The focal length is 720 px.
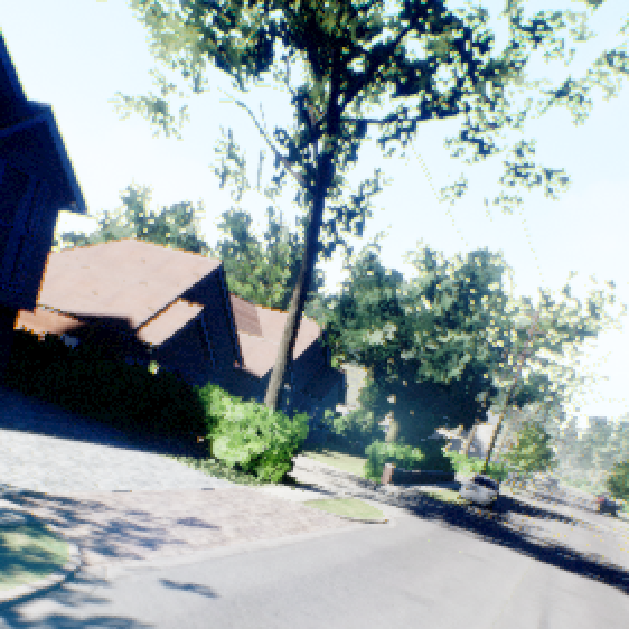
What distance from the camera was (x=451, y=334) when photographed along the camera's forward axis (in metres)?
41.7

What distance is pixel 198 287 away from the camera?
34296mm

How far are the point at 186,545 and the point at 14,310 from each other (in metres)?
15.3

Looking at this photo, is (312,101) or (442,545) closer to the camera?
(442,545)

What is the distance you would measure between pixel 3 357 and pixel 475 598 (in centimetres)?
1759

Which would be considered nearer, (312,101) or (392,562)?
(392,562)

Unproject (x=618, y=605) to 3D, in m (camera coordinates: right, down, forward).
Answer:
(8.81, 8.39, 19.71)

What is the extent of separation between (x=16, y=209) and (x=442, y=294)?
28066 millimetres

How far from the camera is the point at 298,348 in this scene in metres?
46.2

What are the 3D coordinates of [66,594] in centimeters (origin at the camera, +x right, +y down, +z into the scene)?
(-298, 333, 797)

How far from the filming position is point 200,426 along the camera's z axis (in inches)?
942

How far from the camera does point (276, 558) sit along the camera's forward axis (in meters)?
12.9

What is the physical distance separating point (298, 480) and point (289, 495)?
5310 millimetres

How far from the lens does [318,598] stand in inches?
434

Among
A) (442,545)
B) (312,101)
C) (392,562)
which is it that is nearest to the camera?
(392,562)

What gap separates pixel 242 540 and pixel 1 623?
23.1 ft

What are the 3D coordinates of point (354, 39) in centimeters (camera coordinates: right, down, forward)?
(110, -756, 2289)

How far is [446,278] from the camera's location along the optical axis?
45.6 metres

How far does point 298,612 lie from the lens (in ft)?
32.7

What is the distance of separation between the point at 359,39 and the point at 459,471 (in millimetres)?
50761

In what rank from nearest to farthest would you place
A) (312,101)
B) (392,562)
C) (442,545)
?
(392,562), (442,545), (312,101)

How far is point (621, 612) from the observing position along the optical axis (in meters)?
18.7
